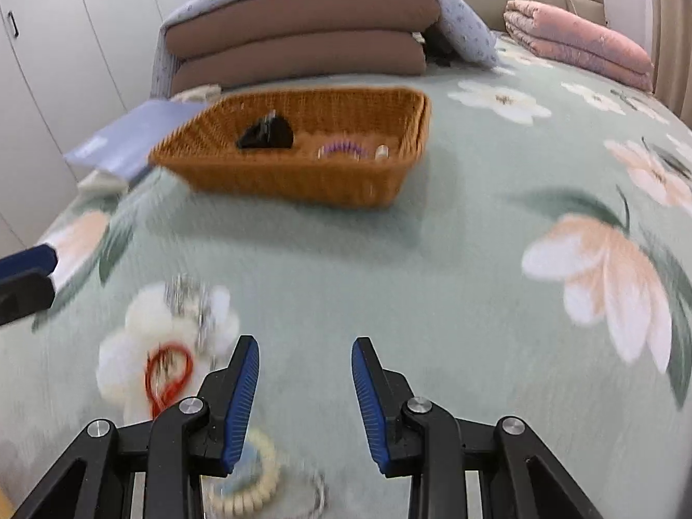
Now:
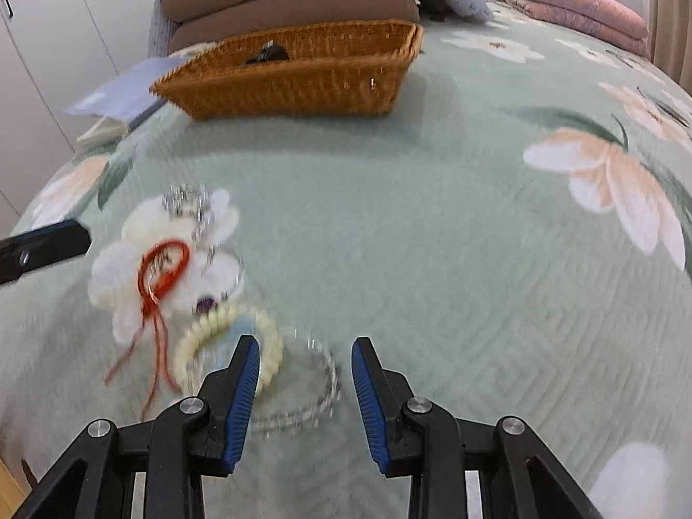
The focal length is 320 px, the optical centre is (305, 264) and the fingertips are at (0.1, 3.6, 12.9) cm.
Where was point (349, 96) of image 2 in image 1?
[351, 189]
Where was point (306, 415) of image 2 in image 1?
out of view
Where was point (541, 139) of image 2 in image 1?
[543, 234]
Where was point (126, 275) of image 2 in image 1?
[133, 371]
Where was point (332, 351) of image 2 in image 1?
[322, 474]
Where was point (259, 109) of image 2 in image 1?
[260, 189]
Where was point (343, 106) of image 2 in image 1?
[345, 197]
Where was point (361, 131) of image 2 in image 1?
[361, 228]
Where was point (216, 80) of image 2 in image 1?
[214, 163]
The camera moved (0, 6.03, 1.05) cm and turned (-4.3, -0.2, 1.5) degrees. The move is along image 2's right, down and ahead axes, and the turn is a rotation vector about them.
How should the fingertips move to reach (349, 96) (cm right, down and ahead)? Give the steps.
In image 1: (351, 189)
Lens distortion: too large to triangulate
Estimated depth ≈ 23.9 cm
Right of the camera ≈ 3.7 cm
Down from the camera ≈ -14.0 cm
From the fingertips = (right, down, depth) - fingertips = (3.7, -14.0, 23.9) - (0.1, 3.6, 12.9) = (3.6, -17.6, 11.0) cm
If I closed now, would that point be between the fingertips? no
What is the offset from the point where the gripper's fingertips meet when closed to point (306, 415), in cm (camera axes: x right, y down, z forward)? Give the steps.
In image 1: out of view, so can't triangulate
Estimated depth ≈ 12.6 cm
Right of the camera ≈ 0.0 cm
Down from the camera ≈ 6.4 cm
From the fingertips = (right, down, depth) - fingertips = (0.0, 6.4, 12.6) - (0.1, 3.6, 12.9) = (-0.1, 2.8, -0.3) cm
If I closed now, would that point be between the fingertips? no
